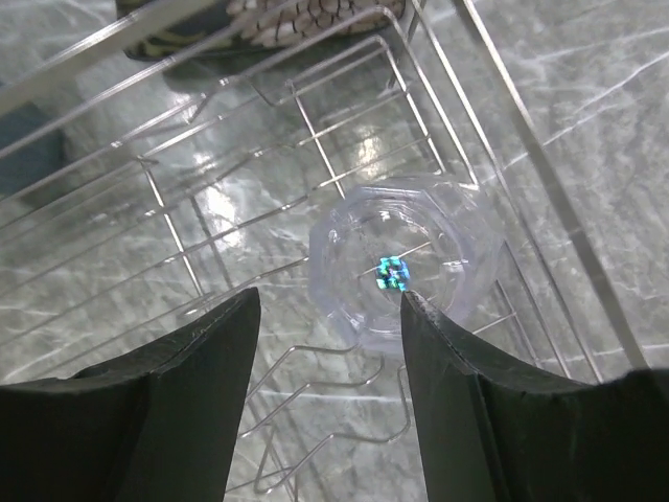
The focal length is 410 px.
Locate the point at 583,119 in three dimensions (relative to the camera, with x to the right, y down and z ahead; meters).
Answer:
(0.157, -0.084, 0.266)

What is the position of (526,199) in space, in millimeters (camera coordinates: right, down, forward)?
(121, -33, 269)

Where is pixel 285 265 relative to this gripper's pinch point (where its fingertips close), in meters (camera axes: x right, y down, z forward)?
(-0.034, -0.007, 0.135)

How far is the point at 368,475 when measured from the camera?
0.909 ft

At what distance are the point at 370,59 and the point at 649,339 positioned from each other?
0.259 meters

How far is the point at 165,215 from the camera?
0.294m

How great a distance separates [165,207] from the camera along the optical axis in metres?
0.294

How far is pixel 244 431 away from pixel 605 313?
0.255m

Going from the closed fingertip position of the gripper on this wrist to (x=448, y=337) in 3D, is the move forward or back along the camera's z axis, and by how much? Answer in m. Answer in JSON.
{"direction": "back", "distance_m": 0.051}

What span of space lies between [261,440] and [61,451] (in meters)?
0.257

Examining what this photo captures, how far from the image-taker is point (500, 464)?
2.41 inches

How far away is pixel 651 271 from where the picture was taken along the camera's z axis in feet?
0.854

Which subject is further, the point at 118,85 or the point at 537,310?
the point at 118,85

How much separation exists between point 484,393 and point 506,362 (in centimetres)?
2.4

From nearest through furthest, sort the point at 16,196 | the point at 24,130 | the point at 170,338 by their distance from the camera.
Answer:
the point at 170,338 → the point at 24,130 → the point at 16,196

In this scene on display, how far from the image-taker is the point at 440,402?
0.089 metres

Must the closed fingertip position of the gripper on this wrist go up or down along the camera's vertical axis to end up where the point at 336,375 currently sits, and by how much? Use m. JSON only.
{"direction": "down", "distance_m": 0.068}

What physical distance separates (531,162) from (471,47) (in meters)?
0.087

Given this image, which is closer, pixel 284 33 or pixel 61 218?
pixel 284 33

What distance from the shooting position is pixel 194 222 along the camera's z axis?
292 mm

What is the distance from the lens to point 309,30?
0.265 metres

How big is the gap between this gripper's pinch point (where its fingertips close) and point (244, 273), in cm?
15.2

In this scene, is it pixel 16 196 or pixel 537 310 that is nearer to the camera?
pixel 537 310

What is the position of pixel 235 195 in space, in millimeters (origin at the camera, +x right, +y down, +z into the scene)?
(-75, -38, 289)

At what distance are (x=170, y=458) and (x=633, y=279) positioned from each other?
0.288 m

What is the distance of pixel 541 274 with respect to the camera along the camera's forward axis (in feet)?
0.878

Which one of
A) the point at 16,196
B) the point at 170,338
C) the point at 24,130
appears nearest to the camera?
the point at 170,338
